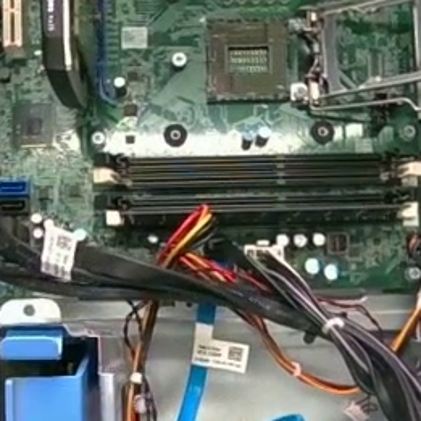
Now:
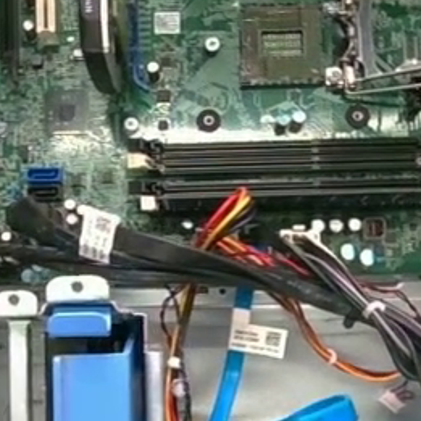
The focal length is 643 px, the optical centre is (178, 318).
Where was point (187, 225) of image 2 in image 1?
[153, 239]
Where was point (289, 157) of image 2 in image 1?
[255, 171]
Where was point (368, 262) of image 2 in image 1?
[332, 276]
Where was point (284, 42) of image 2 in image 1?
[250, 58]
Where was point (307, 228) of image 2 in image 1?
[271, 243]
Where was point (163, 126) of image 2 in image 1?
[130, 140]
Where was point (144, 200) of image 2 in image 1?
[109, 215]
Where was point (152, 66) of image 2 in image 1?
[118, 81]
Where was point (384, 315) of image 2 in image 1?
[343, 331]
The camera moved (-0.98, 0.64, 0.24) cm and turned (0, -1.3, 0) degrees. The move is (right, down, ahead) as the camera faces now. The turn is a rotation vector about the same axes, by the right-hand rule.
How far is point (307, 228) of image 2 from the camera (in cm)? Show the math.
In image 1: (271, 243)
Lens distortion: small
With the camera's turn undone = (271, 243) rotated by (0, 1.3, 0) degrees = (286, 243)
Parallax in x = 286 - 307 = -21 px
Pixels from centre = 286 - 178 = 108 px
Depth = (focal length * move right - pixels from centre * move ahead) / parallax = (643 * (-0.98) - 108 * 0.24) / (-21) = (-630.14 - 25.92) / (-21) = -656.06 / (-21) = 31.2 cm
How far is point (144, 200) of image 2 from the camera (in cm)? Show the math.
In image 1: (109, 215)
Lens distortion: small
With the camera's turn undone = (109, 215) rotated by (0, 1.3, 0) degrees = (124, 215)
Parallax in x = 124 - 144 = -20 px
Pixels from centre = 124 - 178 = -54 px
Depth = (focal length * move right - pixels from centre * move ahead) / parallax = (643 * (-0.98) - (-54) * 0.24) / (-20) = (-630.14 - (-12.96)) / (-20) = -617.18 / (-20) = 30.9 cm
